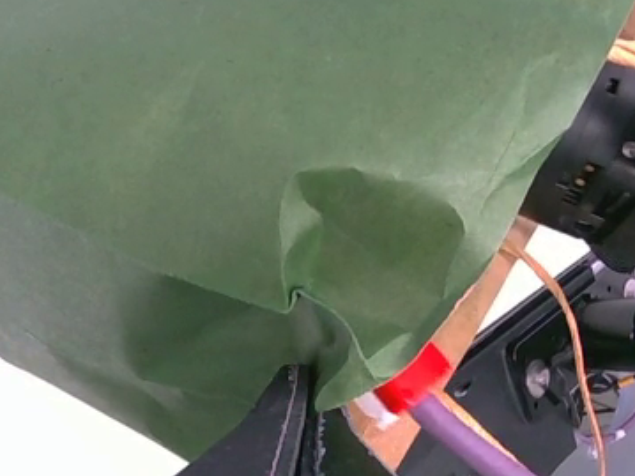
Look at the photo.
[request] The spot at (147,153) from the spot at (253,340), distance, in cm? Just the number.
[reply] 4.3
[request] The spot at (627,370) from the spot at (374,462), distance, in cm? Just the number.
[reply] 53.1
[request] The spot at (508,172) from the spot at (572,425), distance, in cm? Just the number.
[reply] 50.8
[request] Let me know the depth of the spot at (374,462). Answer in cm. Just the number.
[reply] 9.1
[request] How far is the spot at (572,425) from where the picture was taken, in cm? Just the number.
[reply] 58.1
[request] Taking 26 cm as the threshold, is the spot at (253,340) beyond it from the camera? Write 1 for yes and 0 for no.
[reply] 0
